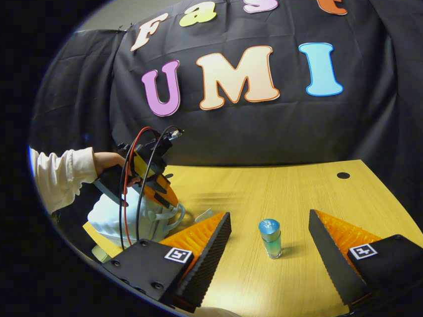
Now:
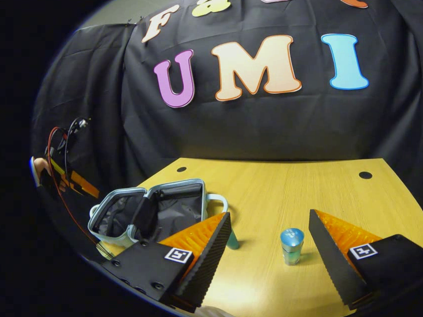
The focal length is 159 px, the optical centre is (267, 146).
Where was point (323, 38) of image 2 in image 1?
[301, 47]
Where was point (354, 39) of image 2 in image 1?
[330, 47]
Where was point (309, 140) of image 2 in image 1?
[288, 145]
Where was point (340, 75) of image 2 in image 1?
[315, 82]
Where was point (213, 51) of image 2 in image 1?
[198, 61]
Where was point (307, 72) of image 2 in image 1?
[285, 80]
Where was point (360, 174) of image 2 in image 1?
[338, 175]
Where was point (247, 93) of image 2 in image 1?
[229, 102]
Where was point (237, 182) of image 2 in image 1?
[221, 186]
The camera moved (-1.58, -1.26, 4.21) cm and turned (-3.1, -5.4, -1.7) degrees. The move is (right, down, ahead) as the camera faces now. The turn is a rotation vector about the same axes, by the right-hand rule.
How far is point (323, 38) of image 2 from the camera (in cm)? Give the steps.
In image 1: (301, 47)
Lens distortion: too large to triangulate
Depth ≈ 49.1 cm
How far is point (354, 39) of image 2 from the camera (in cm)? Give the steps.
In image 1: (330, 47)
Lens distortion: too large to triangulate
Depth ≈ 46.0 cm
